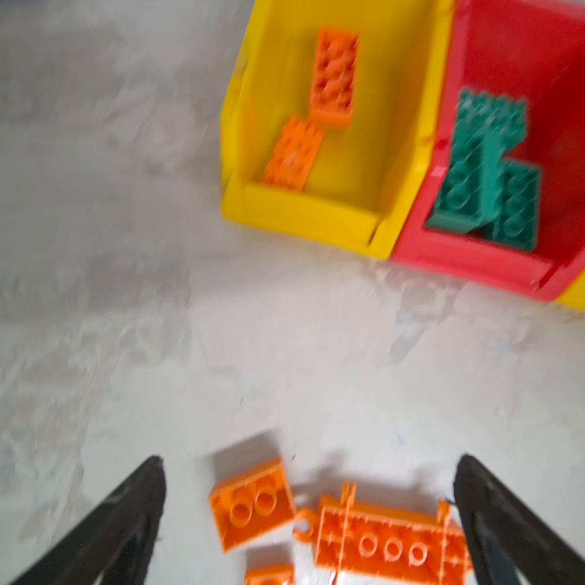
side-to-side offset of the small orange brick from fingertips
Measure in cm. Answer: My estimate is 3.3cm left.
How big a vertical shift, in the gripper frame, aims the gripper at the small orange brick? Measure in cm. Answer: Nudge it 11.9cm down.
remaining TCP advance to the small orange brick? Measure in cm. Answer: The small orange brick: 6.4cm.
